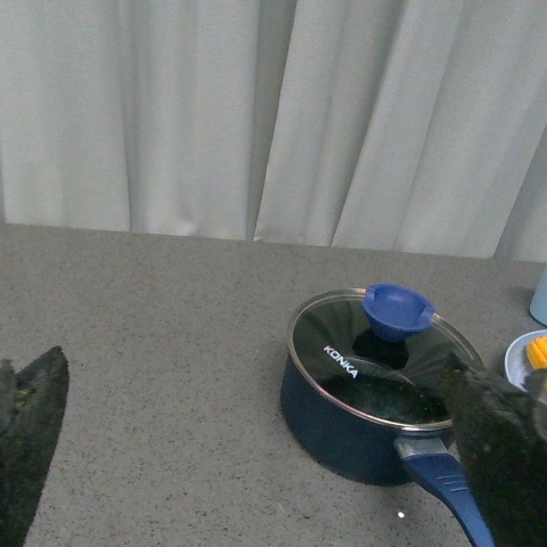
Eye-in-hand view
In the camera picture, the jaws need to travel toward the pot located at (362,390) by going down.
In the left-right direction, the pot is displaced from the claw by 11.1 cm right.
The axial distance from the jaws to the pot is 18.6 cm.
